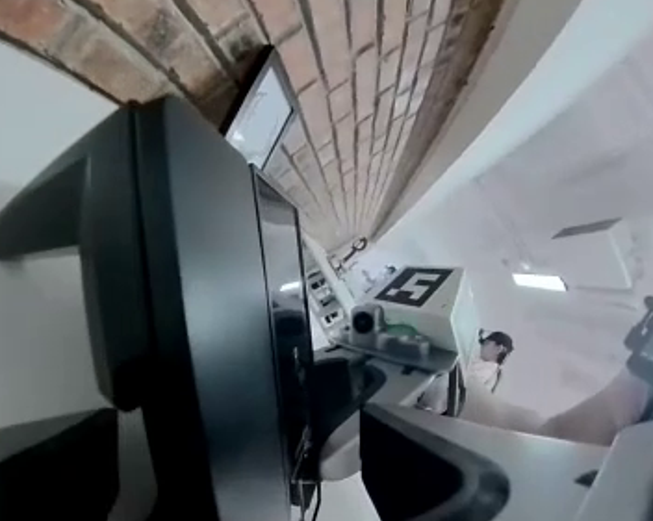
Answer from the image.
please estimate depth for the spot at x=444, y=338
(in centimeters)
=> The camera is separated from the spot at x=444, y=338 by 19.5 cm.
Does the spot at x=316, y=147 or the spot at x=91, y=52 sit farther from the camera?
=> For the spot at x=316, y=147 versus the spot at x=91, y=52, the deeper object is the spot at x=316, y=147.
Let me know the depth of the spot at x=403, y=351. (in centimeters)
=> The scene depth at the spot at x=403, y=351 is 20.5 cm.
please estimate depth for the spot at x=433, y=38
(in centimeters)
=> The camera sees the spot at x=433, y=38 at a depth of 48.5 cm.
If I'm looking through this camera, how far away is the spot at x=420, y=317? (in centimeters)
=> Along the camera's viewing axis, the spot at x=420, y=317 is 20.3 cm out.
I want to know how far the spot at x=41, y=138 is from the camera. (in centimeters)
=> The distance from the camera to the spot at x=41, y=138 is 12.7 cm.
